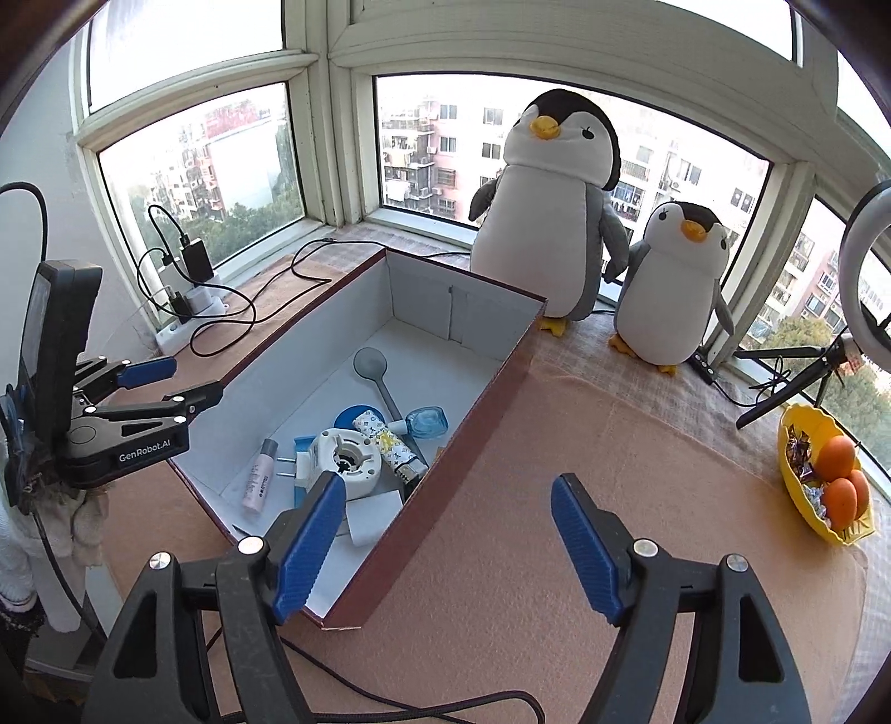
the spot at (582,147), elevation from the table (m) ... 0.233
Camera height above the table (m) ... 0.286
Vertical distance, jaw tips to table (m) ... 0.163
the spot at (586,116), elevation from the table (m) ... 0.270
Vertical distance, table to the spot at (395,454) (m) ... 0.029
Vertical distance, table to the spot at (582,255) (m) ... 0.106
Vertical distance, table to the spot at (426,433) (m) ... 0.015
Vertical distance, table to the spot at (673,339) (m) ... 0.056
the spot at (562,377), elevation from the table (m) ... 0.000
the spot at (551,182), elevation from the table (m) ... 0.183
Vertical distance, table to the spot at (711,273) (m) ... 0.153
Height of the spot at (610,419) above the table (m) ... 0.000
